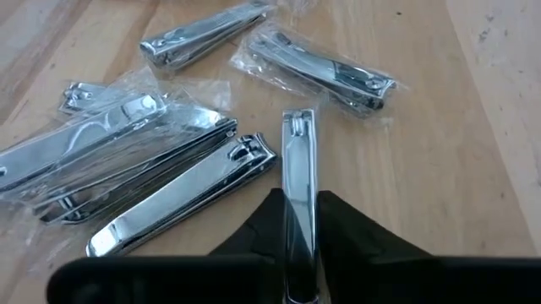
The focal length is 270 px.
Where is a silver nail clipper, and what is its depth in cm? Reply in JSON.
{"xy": [239, 161], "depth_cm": 9.8}
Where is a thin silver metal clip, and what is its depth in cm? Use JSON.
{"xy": [299, 138], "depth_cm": 9.9}
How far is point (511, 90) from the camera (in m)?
0.116
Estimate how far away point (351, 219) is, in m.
0.078
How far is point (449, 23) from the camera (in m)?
0.133
